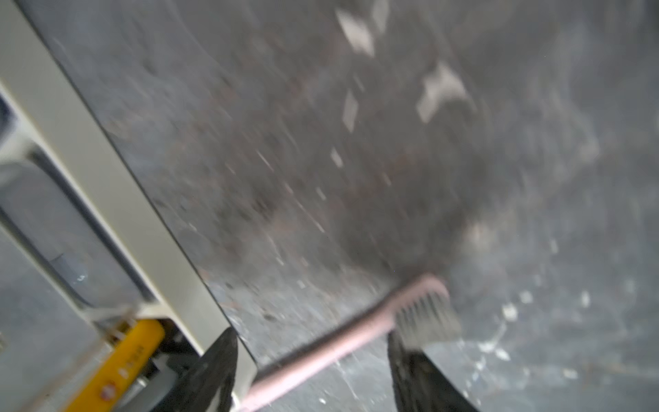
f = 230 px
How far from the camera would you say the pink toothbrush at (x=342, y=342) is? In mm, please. 108 mm
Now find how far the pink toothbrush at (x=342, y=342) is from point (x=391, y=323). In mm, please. 27 mm
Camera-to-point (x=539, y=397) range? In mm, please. 91 mm
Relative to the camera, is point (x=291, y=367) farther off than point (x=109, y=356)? yes
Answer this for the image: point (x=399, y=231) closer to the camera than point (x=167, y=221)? yes
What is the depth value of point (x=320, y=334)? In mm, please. 111 mm
